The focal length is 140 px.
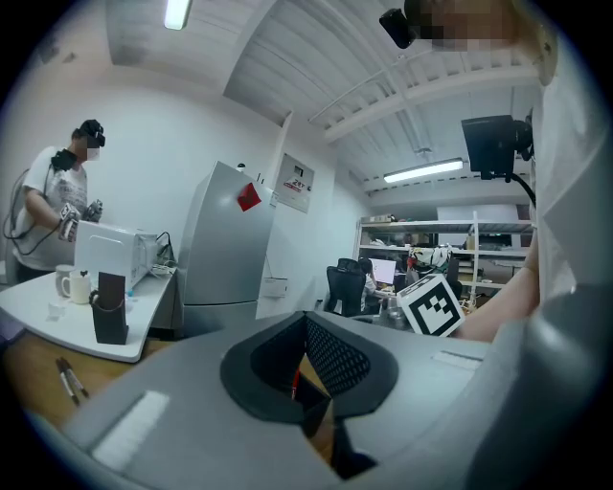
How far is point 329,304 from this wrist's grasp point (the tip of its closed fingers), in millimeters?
1807

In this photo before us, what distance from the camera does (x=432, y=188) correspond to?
7.616 feet

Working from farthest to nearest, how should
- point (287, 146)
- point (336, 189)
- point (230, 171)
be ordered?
point (336, 189), point (287, 146), point (230, 171)

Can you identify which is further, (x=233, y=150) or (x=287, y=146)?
(x=287, y=146)

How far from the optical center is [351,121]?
4.912 feet

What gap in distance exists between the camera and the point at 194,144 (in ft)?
3.46

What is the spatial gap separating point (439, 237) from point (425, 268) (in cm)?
527.9

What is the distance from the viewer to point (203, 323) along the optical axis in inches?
27.45

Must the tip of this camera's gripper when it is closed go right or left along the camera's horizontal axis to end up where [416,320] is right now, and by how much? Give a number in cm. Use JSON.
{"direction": "right", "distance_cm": 11.1}

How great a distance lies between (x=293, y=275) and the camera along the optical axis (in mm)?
1622

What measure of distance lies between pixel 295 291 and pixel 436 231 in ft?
8.78

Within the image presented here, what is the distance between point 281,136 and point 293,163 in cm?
45.9

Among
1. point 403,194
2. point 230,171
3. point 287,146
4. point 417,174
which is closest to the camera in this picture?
point 230,171

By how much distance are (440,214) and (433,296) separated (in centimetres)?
404.5

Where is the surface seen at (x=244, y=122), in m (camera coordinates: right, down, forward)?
(-0.740, -1.461, 1.349)

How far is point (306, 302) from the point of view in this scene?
1.77m

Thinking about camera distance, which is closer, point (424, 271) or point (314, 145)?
point (424, 271)

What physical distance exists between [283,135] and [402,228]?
246.9 centimetres

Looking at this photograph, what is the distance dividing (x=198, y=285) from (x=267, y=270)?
75.8 centimetres

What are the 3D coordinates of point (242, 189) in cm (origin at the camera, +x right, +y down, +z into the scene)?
(-40.5, -34.9, 84.4)

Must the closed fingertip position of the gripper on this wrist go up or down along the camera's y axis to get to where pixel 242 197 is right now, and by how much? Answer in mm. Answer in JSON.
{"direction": "up", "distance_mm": 346}

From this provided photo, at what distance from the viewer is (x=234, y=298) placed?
85.6cm

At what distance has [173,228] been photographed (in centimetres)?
103.0

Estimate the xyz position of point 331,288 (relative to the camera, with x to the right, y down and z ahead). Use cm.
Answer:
(31.2, 55.5, 172.0)

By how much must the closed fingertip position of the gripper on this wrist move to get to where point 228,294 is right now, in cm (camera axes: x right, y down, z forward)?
(-50.1, 26.8, 71.2)

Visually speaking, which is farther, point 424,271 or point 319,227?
point 319,227

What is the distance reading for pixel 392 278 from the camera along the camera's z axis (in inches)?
78.49
